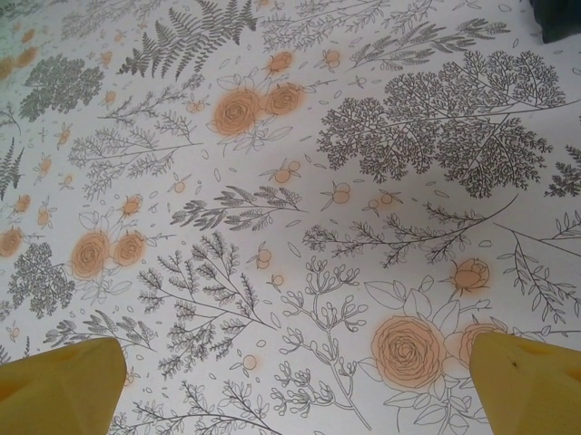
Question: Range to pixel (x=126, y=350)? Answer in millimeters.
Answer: 256 millimeters.

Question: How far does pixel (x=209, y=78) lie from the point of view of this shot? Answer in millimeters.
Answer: 318 millimeters.

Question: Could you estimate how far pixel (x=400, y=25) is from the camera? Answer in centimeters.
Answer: 26.9 centimeters.

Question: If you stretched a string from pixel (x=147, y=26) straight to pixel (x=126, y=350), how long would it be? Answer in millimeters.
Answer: 324 millimeters.

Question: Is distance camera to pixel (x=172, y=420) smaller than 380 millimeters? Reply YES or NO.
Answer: YES.

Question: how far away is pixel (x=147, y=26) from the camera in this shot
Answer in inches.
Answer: 14.7 inches.

